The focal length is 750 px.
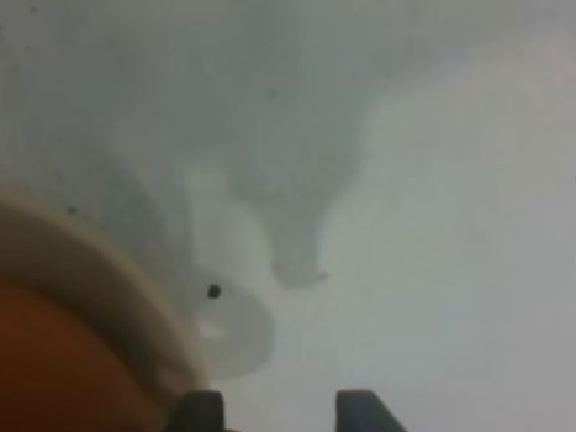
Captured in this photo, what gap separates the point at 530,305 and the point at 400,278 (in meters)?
0.03

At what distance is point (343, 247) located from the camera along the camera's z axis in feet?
0.50

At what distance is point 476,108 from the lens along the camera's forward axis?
0.466 ft

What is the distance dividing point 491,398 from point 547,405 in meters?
0.01

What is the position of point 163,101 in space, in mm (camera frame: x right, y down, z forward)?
(-23, -21, 135)

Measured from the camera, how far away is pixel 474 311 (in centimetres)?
16.4

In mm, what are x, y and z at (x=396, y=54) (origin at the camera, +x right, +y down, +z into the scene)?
(19, -29, 136)

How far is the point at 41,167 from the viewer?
0.454 feet

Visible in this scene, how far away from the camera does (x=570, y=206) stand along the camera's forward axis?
6.07 inches

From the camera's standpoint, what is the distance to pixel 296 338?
6.40 inches

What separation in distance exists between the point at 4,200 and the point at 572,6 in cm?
10.9

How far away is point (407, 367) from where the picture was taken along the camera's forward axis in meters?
0.17

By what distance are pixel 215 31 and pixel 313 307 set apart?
0.203ft

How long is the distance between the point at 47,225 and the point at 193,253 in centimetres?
2.9

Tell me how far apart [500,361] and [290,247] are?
0.06 m

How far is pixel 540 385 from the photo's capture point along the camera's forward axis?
17.6 centimetres

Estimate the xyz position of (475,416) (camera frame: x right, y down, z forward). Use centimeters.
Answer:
(4.4, 4.7, 17.8)

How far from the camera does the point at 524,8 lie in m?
0.13
